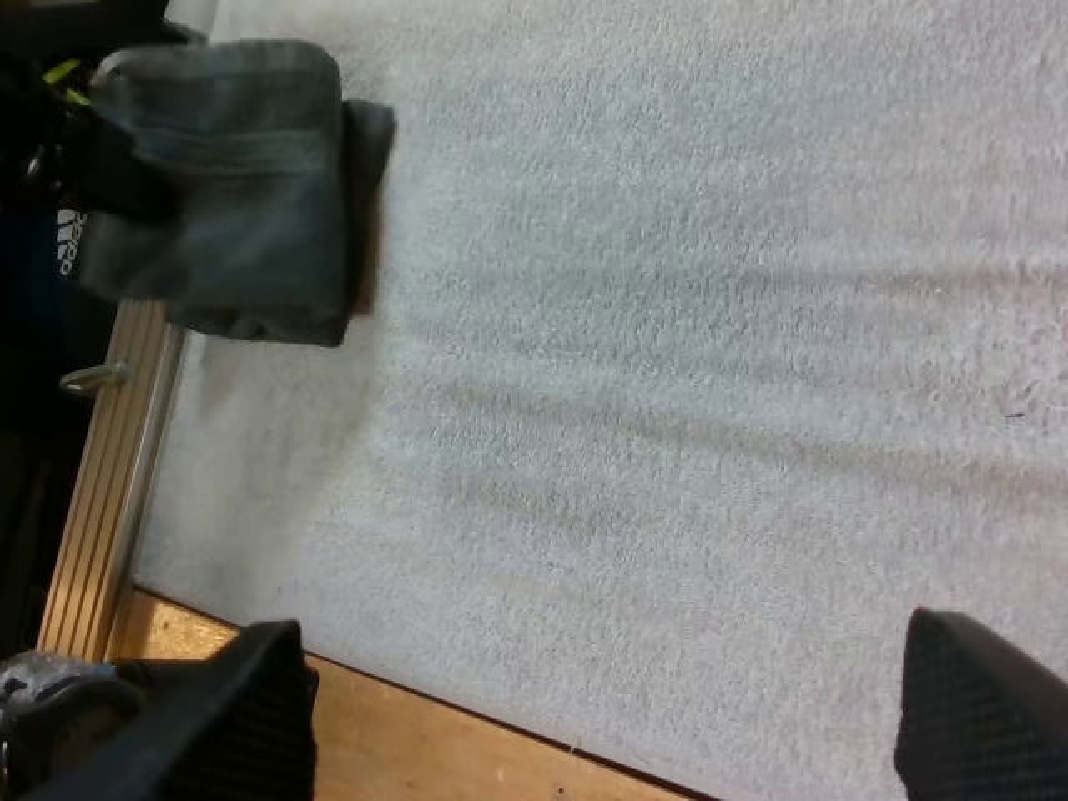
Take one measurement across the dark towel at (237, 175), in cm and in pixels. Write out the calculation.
Real span: about 17.1 cm
Opposite edges: (225, 335), (248, 42)
Span in the image = sqrt((248 - 225)^2 + (335 - 42)^2) = 294 px
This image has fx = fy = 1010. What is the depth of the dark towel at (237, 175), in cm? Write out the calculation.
Distance = focal length * real span / span in the image = 1010 * 17.1 / 294 = 58.7 cm
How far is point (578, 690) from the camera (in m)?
0.445
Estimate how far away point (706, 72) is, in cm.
46.1
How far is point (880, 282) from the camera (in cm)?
39.0
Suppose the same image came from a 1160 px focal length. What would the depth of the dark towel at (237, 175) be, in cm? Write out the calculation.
Distance = focal length * real span / span in the image = 1160 * 17.1 / 294 = 67.5 cm
